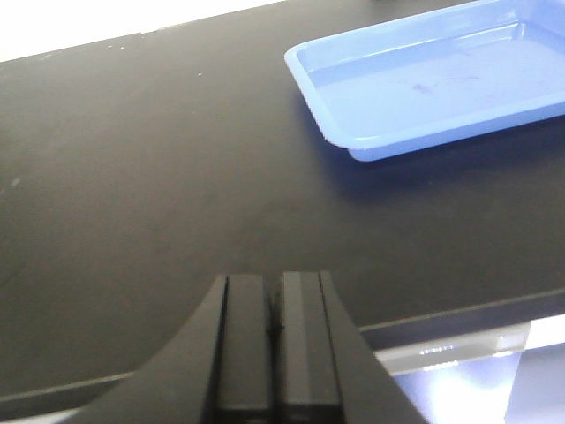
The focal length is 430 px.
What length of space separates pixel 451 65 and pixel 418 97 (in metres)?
0.08

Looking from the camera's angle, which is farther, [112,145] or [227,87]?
[227,87]

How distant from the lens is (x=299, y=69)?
18.52 inches

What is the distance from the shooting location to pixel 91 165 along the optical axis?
17.79 inches

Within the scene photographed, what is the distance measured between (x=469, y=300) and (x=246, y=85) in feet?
1.25

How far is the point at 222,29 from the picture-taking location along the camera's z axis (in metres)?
0.75

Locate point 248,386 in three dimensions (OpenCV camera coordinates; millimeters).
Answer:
(-4, 34, 77)

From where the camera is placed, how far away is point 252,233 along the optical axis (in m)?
0.32

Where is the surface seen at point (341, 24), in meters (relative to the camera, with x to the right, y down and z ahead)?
(0.102, -0.255, 0.661)

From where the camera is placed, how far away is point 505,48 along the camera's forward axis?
48.6 cm

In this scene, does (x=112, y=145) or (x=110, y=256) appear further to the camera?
(x=112, y=145)

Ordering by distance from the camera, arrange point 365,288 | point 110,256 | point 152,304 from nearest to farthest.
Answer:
point 365,288 < point 152,304 < point 110,256

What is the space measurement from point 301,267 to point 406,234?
7.4 cm

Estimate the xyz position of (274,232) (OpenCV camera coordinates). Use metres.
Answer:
(0.001, 0.029, 0.320)

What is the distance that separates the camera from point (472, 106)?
40.1cm

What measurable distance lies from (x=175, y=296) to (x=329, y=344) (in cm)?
22.3

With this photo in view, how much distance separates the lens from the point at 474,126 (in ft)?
1.11

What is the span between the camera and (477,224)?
0.950 feet

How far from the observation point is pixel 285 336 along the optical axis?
87 millimetres

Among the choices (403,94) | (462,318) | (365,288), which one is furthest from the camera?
(403,94)

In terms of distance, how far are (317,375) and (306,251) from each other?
0.733 feet

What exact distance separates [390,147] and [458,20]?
286 millimetres

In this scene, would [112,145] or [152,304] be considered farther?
[112,145]
